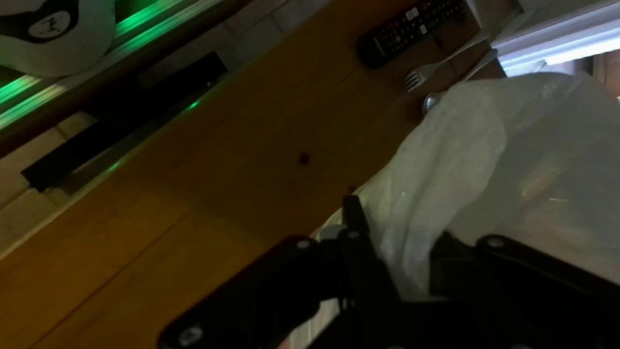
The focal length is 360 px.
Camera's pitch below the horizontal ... 69°
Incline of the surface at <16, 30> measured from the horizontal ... 81°
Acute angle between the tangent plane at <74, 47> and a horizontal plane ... 84°
